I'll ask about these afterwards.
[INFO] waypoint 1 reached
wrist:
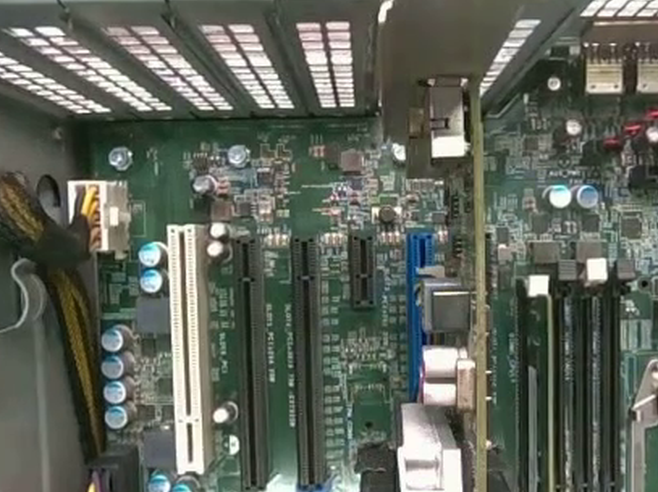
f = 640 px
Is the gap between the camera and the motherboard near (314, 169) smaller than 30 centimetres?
yes
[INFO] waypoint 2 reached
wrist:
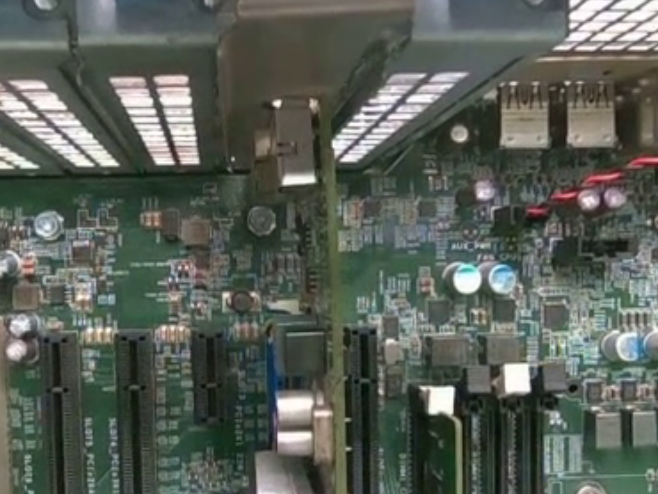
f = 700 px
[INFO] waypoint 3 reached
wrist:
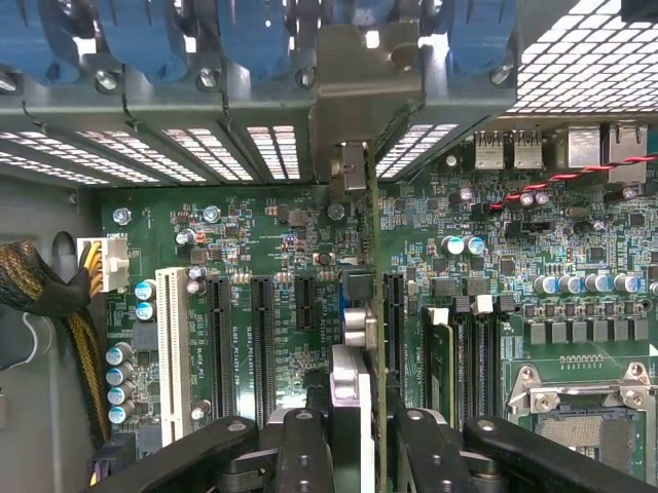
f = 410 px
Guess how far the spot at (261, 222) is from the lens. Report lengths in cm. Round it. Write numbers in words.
nineteen centimetres
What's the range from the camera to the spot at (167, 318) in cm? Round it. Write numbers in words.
eighteen centimetres
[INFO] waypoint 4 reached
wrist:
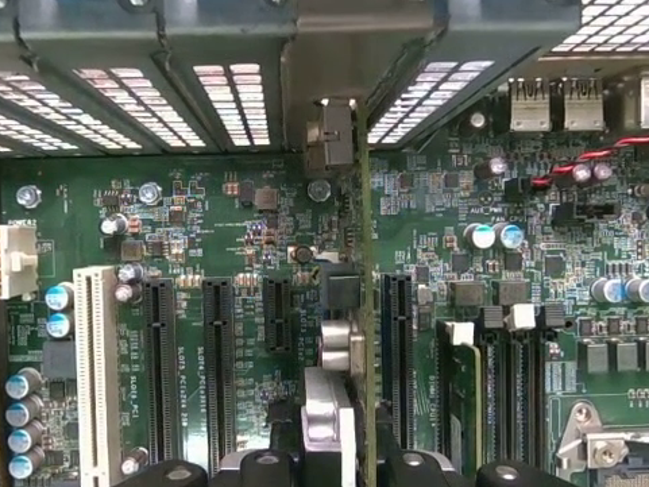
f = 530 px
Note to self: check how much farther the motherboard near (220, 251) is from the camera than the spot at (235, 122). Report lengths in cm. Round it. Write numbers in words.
five centimetres
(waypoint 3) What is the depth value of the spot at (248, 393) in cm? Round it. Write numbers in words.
nineteen centimetres
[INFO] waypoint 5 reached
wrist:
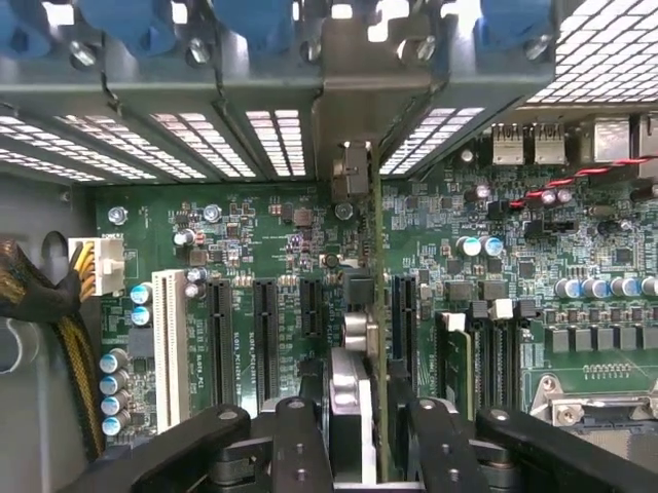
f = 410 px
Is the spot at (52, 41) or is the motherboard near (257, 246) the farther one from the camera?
the motherboard near (257, 246)
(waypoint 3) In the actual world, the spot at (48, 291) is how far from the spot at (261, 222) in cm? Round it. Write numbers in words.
nine centimetres
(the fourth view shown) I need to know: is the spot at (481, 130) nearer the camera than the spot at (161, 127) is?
no
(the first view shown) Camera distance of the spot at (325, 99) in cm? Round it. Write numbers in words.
twenty-one centimetres
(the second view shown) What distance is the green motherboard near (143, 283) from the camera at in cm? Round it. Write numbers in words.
nineteen centimetres
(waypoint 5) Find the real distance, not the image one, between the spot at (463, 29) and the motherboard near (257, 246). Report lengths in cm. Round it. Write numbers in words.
thirteen centimetres
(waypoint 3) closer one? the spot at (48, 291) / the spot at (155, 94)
the spot at (155, 94)
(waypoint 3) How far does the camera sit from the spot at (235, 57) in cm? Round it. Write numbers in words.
seven centimetres
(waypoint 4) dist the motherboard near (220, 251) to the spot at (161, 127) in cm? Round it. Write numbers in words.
six centimetres
